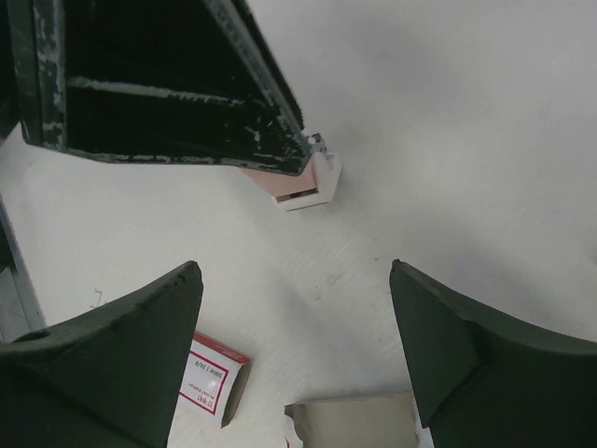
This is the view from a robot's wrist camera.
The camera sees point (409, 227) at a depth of 208 millimeters.
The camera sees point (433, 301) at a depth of 103 millimeters.
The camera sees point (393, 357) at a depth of 192 millimeters.
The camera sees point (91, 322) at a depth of 84 millimeters.
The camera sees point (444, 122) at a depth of 218 millimeters.
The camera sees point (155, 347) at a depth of 102 millimeters.
